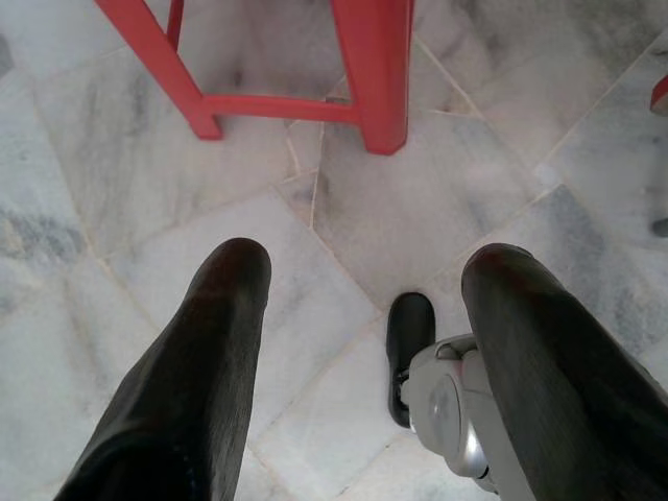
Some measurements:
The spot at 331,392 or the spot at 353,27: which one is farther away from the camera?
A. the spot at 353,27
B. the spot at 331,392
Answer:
B.
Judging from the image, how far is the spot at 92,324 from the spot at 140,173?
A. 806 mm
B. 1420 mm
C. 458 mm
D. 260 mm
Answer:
D.
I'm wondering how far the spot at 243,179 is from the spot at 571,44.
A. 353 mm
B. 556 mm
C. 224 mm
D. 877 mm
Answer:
B.
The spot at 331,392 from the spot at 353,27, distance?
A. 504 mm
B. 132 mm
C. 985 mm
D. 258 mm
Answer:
A.
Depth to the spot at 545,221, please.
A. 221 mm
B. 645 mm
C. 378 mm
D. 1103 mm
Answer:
B.
